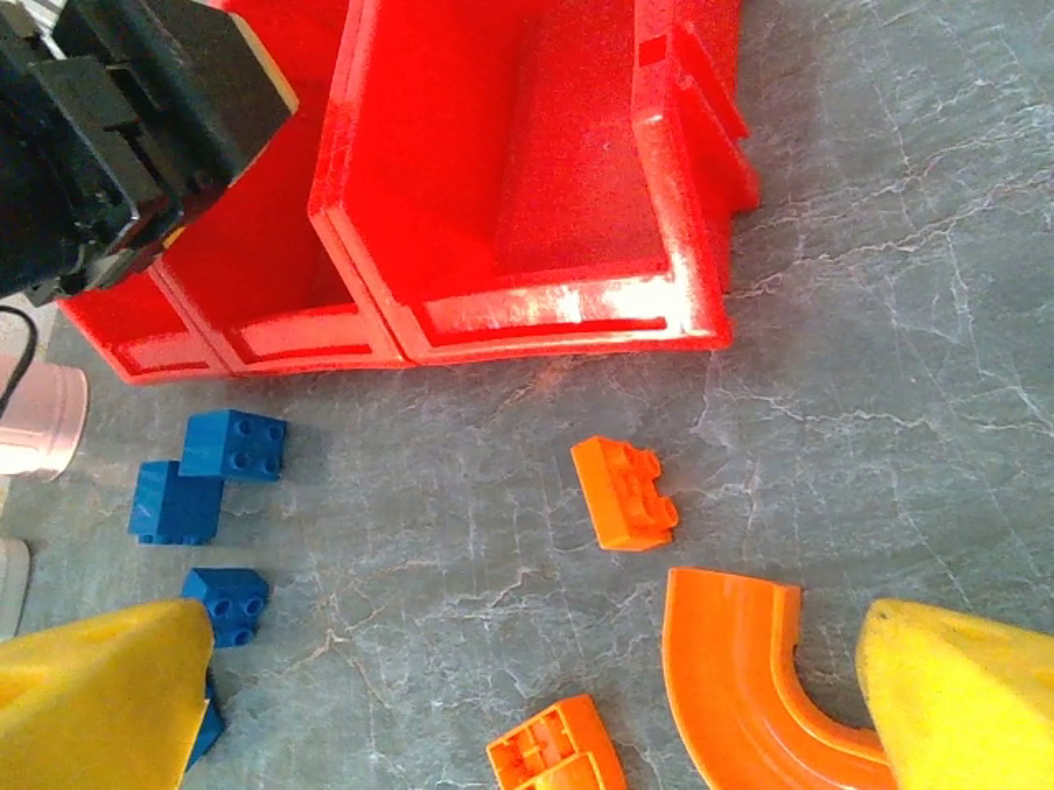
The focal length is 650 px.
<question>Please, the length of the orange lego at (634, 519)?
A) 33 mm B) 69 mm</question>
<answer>A)</answer>
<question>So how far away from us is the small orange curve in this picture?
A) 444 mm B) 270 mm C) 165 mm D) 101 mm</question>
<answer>C)</answer>
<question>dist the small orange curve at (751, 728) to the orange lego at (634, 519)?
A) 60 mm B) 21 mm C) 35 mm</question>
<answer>A)</answer>
